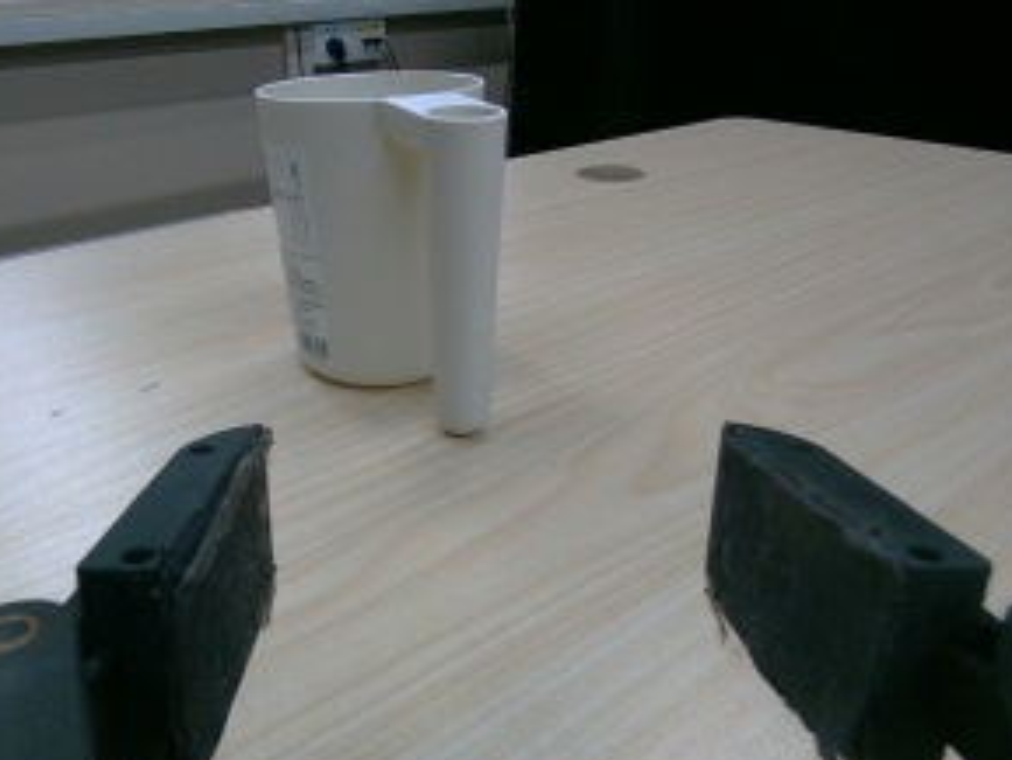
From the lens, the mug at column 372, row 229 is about 24 cm away.
